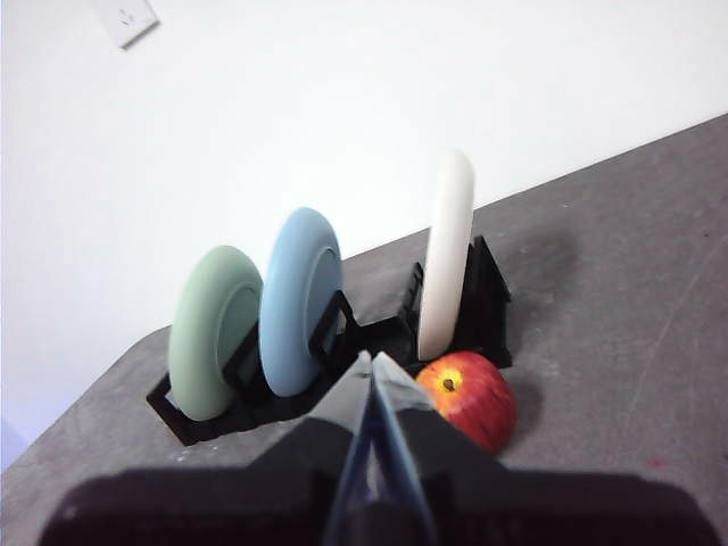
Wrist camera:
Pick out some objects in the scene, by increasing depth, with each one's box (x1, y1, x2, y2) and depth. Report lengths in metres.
red apple: [416, 351, 516, 454]; 0.357 m
white plate: [417, 151, 474, 361]; 0.393 m
blue plate: [259, 208, 342, 397]; 0.463 m
green plate: [168, 246, 263, 421]; 0.513 m
black dish rack: [147, 235, 512, 446]; 0.598 m

